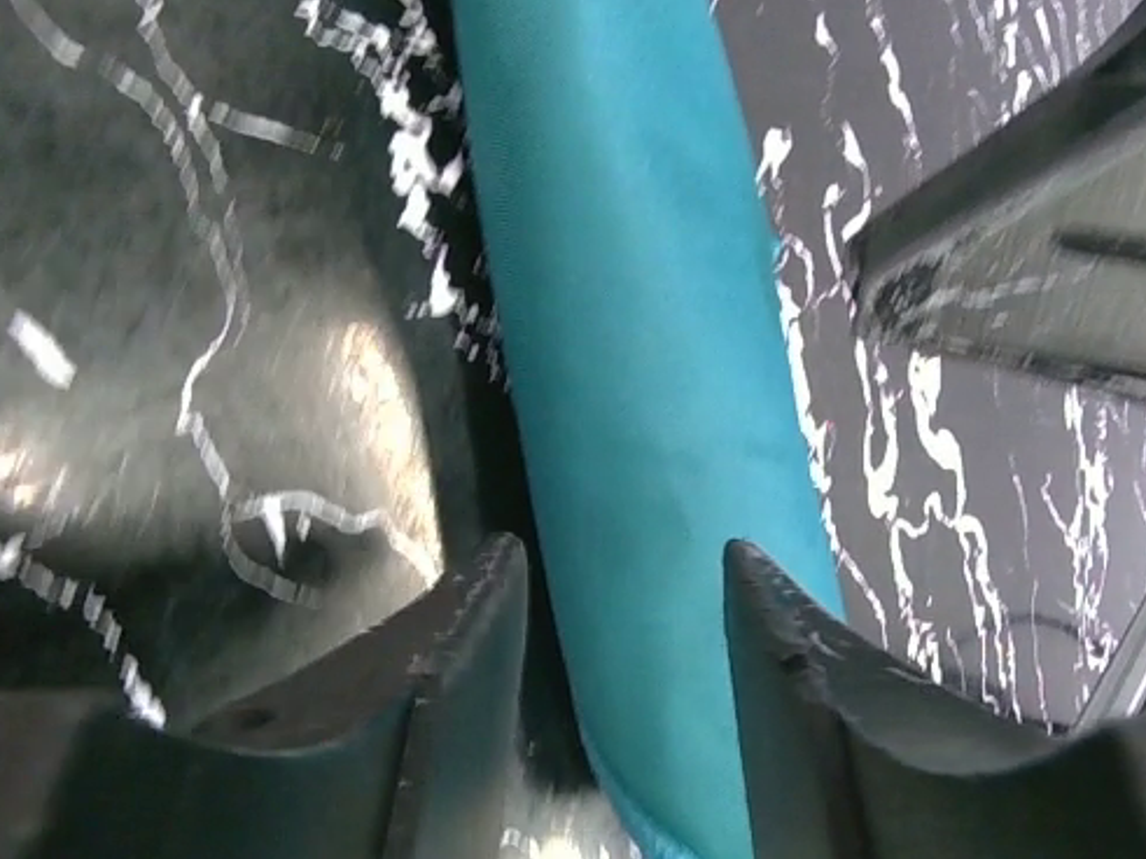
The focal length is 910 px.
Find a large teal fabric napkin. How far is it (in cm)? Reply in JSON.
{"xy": [626, 227], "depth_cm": 15.6}
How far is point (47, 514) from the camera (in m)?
0.125
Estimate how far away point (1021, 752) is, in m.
0.067
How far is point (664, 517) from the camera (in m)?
0.164
